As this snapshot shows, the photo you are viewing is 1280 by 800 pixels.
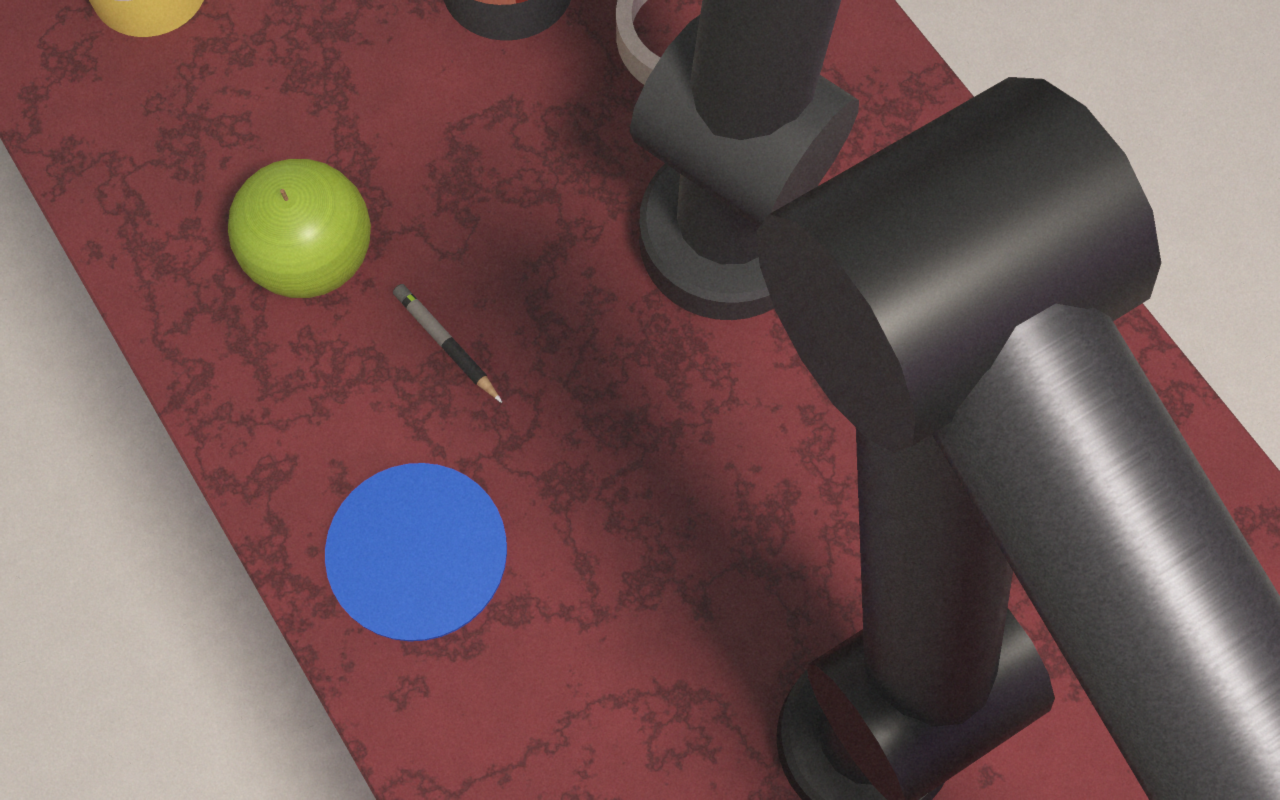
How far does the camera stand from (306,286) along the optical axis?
0.858 m

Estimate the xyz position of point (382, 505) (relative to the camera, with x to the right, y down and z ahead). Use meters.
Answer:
(-0.148, 0.061, 0.856)

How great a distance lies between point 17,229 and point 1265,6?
1439 mm

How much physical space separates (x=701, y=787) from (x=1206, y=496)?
1.609ft

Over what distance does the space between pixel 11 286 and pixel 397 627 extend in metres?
0.970

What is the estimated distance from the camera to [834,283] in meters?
0.364

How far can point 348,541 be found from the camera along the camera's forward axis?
0.849 meters

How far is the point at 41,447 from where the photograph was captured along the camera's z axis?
153.9 centimetres

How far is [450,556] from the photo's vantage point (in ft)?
2.777

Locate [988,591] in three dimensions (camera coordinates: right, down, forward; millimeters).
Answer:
(119, 65, 506)

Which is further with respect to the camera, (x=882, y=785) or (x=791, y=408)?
(x=791, y=408)

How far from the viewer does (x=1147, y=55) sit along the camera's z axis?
1.708 metres

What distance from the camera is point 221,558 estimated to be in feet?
4.928

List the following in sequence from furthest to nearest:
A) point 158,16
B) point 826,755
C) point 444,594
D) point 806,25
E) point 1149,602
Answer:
point 158,16 → point 444,594 → point 826,755 → point 806,25 → point 1149,602

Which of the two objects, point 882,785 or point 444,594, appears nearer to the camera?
point 882,785

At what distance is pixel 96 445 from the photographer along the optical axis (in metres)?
1.540

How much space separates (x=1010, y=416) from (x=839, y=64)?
63.6 cm
